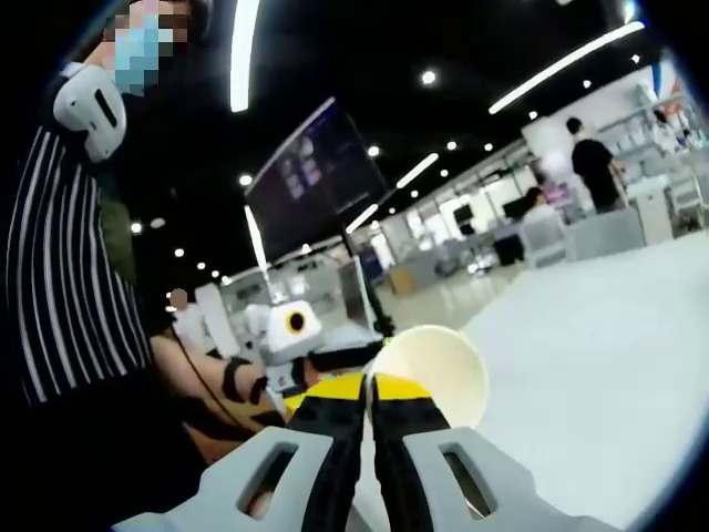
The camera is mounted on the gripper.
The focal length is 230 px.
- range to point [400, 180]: 189 in
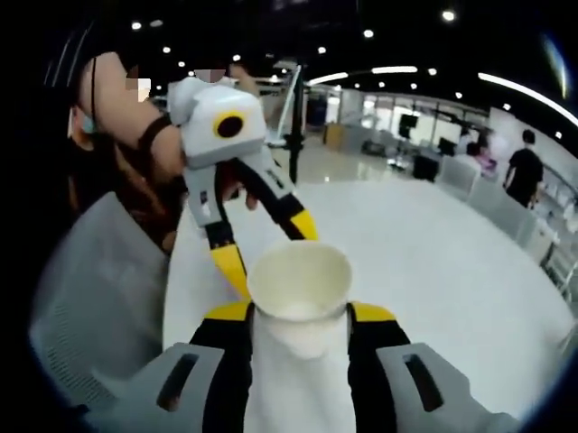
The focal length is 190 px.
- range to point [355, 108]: 191 in
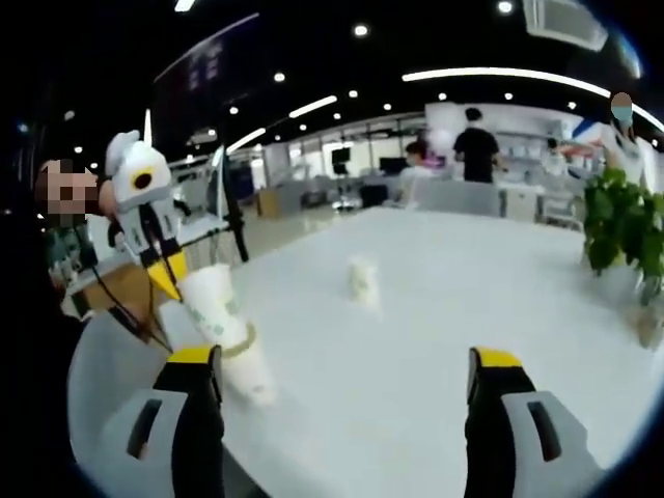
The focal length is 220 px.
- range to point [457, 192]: 39 in
